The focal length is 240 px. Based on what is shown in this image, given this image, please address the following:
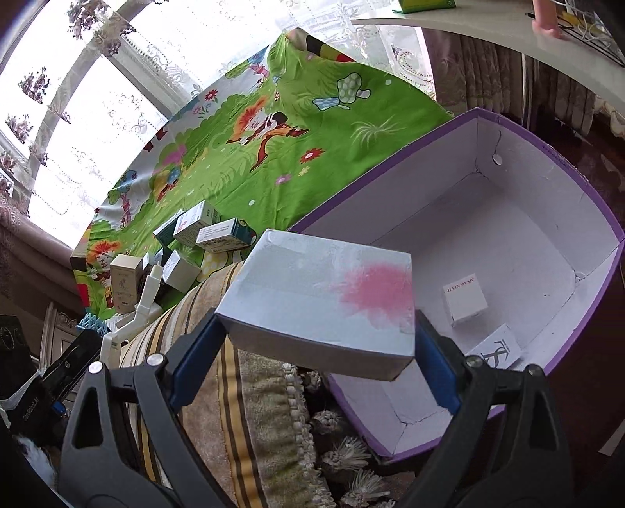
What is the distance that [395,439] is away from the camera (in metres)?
0.151

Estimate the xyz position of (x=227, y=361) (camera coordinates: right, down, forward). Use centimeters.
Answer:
(-6.1, 8.2, 14.3)

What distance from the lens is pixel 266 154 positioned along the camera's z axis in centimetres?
37.9

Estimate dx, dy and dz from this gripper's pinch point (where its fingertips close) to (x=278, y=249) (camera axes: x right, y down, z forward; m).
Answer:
(-0.022, -0.033, 0.002)

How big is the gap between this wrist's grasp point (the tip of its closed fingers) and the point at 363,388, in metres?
0.129

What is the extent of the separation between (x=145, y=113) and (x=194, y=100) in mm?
190

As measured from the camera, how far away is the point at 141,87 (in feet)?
1.580

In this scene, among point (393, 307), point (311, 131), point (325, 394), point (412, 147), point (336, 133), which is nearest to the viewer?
point (393, 307)

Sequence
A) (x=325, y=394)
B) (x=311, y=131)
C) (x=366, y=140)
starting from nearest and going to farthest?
1. (x=325, y=394)
2. (x=366, y=140)
3. (x=311, y=131)

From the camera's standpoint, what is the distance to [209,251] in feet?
1.010

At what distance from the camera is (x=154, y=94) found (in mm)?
524

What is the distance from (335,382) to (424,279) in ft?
0.551

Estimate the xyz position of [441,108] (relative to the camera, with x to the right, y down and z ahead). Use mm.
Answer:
(167, -179, 253)

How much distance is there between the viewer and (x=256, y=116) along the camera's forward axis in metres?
0.487

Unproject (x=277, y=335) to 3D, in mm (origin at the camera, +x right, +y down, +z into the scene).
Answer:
(-16, 37, 92)

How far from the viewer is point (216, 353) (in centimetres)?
9.3

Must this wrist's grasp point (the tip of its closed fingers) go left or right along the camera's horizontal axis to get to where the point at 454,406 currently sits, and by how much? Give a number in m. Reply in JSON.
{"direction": "right", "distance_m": 0.045}

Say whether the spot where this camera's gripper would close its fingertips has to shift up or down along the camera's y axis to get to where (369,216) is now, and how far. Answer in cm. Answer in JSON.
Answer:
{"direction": "up", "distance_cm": 6.8}

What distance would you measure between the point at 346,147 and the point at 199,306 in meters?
0.249

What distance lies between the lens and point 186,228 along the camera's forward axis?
0.313 m

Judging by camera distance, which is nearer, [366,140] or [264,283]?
[264,283]

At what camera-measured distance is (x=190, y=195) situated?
0.465 metres

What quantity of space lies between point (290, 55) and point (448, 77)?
27.03 inches

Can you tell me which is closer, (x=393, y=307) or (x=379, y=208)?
(x=393, y=307)

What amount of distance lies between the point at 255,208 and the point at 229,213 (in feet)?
0.184

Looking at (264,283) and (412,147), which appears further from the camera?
(412,147)

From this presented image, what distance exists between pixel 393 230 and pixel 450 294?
126 millimetres
